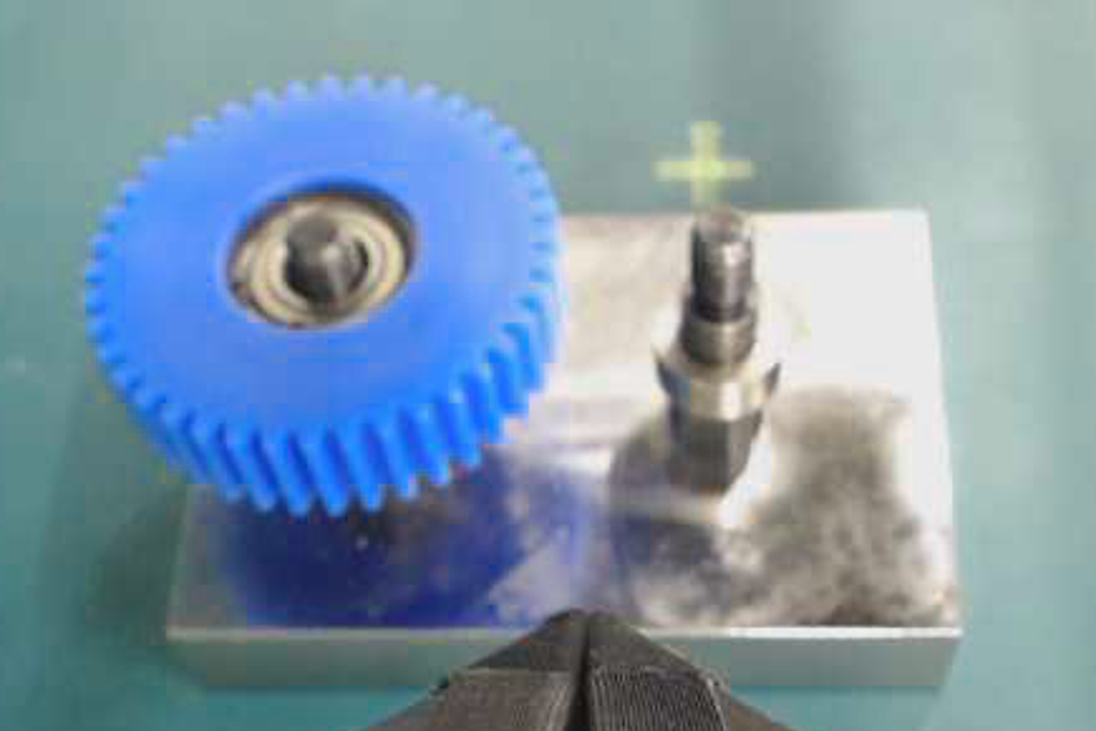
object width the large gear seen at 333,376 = 8 cm
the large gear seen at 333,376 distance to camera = 26 cm
